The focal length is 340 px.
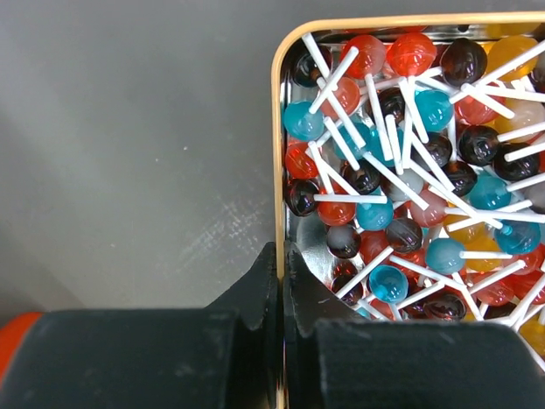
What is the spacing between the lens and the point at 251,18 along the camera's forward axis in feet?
0.418

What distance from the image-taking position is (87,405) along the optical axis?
29mm

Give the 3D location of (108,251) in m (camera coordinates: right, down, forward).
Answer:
(-0.083, 0.024, 0.175)

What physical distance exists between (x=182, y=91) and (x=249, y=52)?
3.2 centimetres

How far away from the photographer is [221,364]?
33 mm

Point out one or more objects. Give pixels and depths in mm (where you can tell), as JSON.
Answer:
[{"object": "shallow metal tray", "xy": [277, 172]}, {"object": "candies", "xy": [407, 172], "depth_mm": 118}]

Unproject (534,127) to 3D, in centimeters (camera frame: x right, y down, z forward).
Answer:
(8.6, -2.5, 11.0)

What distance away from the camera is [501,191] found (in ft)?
0.386

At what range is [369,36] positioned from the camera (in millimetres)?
108

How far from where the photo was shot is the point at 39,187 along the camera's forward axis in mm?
167

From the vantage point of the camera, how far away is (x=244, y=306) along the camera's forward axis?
0.262ft

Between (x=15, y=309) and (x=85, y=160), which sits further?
(x=15, y=309)

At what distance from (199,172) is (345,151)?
6.7cm

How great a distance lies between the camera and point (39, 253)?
18.2 centimetres

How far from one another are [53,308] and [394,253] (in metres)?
0.188

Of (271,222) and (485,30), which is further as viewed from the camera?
(271,222)

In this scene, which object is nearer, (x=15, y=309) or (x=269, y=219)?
(x=269, y=219)
